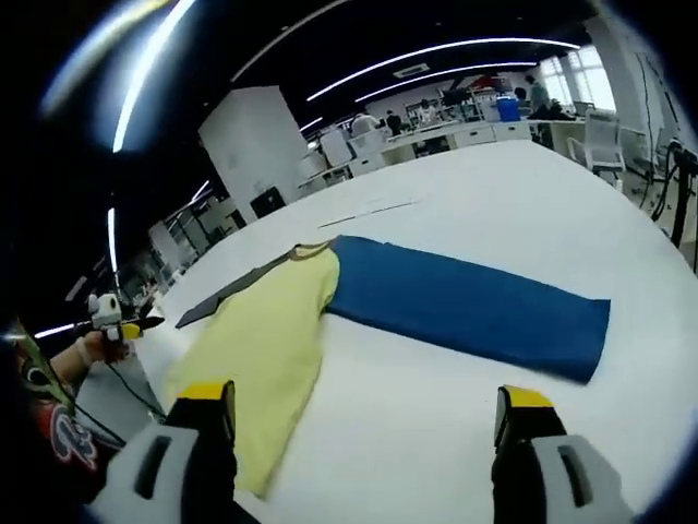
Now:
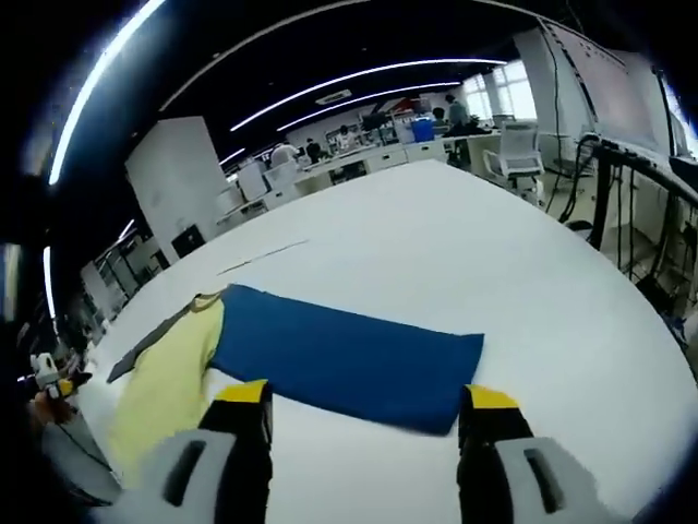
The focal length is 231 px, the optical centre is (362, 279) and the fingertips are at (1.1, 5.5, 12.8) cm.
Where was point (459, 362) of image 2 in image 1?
[591, 323]
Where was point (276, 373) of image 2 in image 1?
[409, 319]
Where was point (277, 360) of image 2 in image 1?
[409, 307]
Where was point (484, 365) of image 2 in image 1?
[609, 327]
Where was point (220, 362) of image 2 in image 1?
[341, 307]
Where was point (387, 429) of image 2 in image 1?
[527, 372]
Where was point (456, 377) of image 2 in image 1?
[590, 334]
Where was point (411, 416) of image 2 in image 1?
[551, 362]
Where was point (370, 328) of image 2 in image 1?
[504, 281]
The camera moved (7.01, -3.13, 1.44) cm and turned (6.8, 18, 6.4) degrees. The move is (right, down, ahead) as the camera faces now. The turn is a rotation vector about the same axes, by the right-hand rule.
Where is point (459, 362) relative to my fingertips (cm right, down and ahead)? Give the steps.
Match in image 1: (591, 323)
Lens distortion: too large to triangulate
Estimated depth ≈ 15.6 cm
Right of the camera ≈ 7.4 cm
Down from the camera ≈ 6.4 cm
From the fingertips = (right, down, depth) - fingertips = (7.4, 6.4, 15.6) - (1.1, 5.5, 12.8) = (6.3, 0.9, 2.8) cm
Between the fingers? no
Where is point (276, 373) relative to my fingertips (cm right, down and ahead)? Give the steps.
Match in image 1: (409, 319)
Lens distortion: too large to triangulate
Estimated depth ≈ 20.5 cm
Right of the camera ≈ -8.6 cm
Down from the camera ≈ 9.4 cm
From the fingertips = (right, down, depth) - fingertips = (-8.6, 9.4, 20.5) - (1.1, 5.5, 12.8) = (-9.7, 3.9, 7.7) cm
Between the fingers? no
